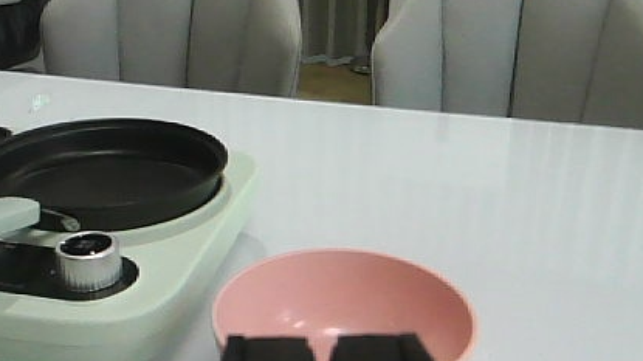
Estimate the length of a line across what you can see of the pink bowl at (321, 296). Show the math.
True size ≈ 13.1 cm
Opposite edges: (212, 313), (474, 316)
Size in the image = √((474 - 212)² + (316 - 313)²) = 262 px
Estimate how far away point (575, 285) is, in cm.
52.9
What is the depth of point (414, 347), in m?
0.113
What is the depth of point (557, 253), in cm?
57.2
